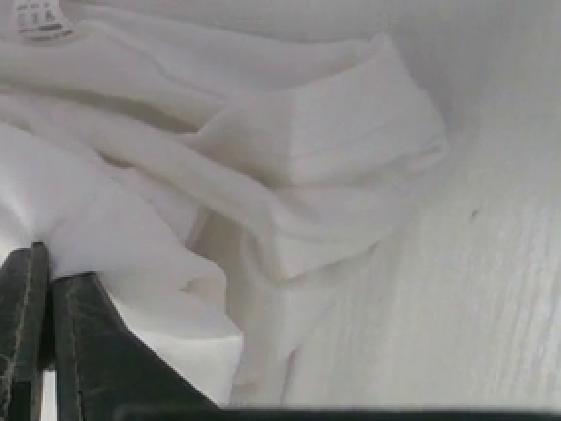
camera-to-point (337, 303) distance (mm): 230
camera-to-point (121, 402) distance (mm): 83
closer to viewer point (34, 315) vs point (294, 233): point (34, 315)
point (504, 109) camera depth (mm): 198
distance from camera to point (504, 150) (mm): 201
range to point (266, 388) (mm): 242
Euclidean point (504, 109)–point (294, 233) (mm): 52
